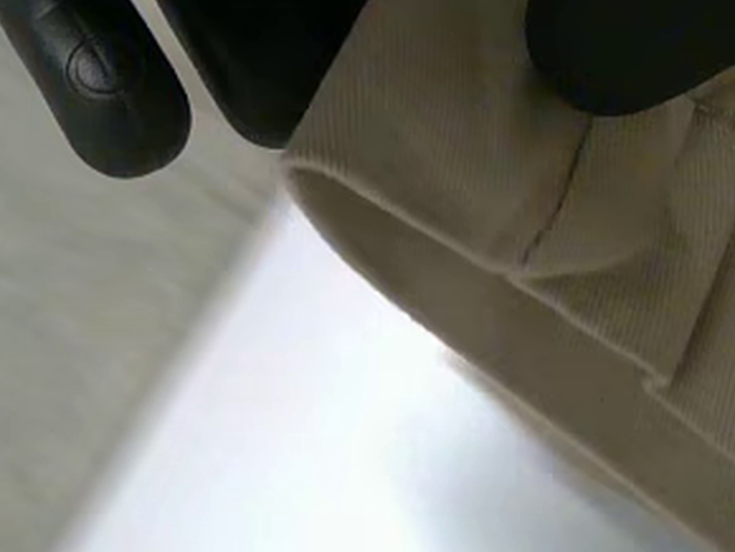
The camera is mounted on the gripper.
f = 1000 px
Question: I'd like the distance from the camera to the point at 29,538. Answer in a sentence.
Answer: Looking through the camera, the point at 29,538 is about 22.0 in away.

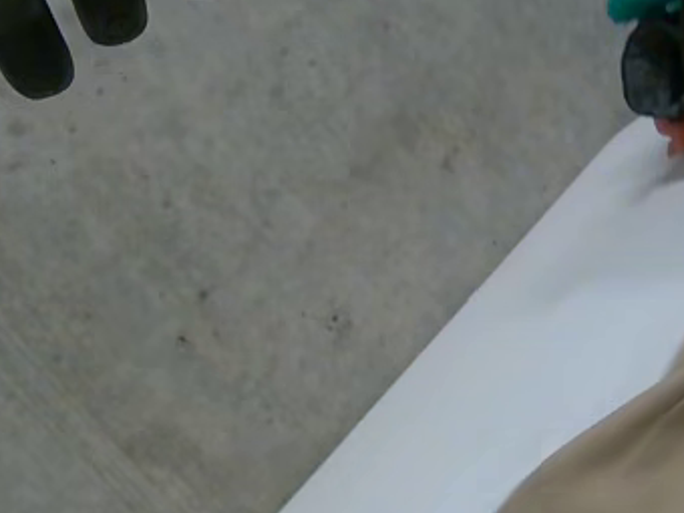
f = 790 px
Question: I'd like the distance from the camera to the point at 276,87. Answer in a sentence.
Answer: Looking through the camera, the point at 276,87 is about 27.6 in away.

